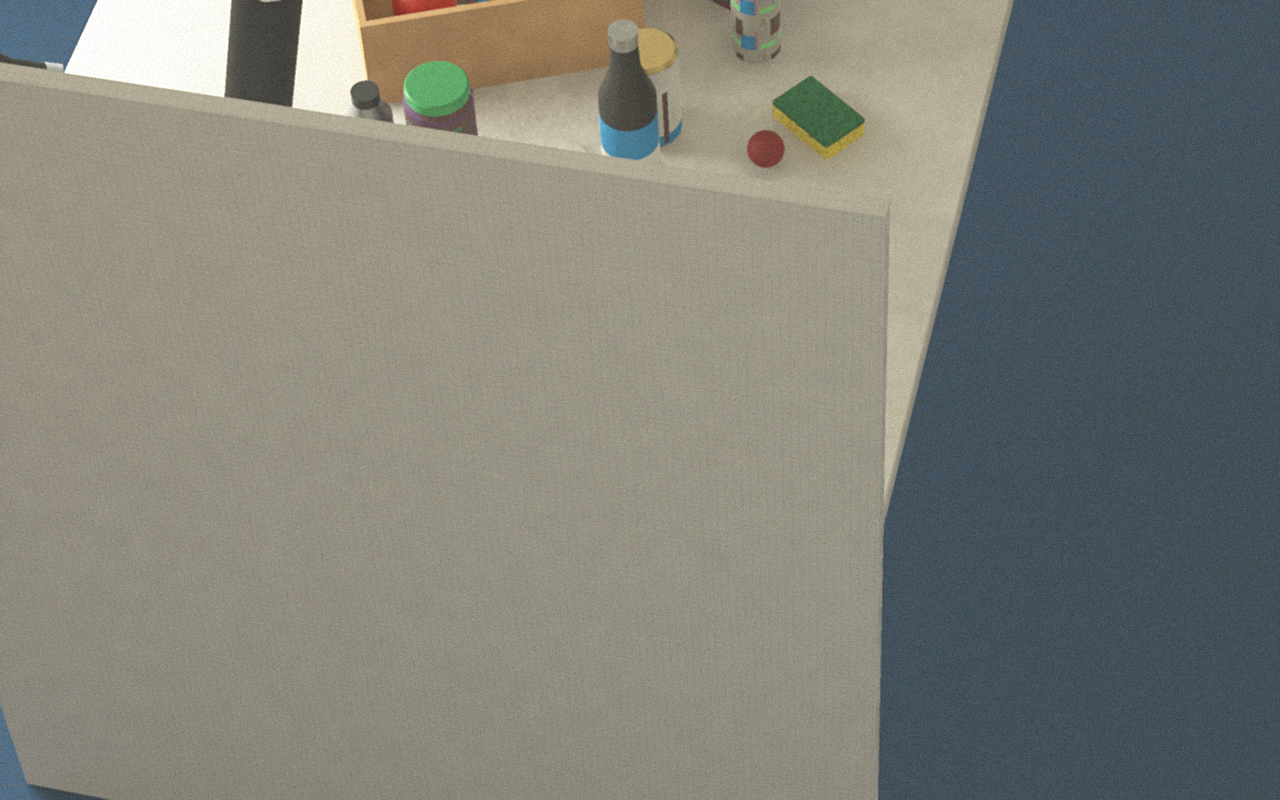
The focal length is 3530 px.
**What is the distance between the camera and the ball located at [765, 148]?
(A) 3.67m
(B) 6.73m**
(A) 3.67m

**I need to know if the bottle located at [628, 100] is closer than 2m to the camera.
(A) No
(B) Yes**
(A) No

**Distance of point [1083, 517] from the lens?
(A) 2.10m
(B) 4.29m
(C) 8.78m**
(B) 4.29m

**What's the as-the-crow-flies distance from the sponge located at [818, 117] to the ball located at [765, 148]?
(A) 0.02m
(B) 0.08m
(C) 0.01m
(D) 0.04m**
(B) 0.08m

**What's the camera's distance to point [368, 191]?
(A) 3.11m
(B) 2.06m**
(A) 3.11m

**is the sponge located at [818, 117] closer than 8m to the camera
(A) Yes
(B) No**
(A) Yes

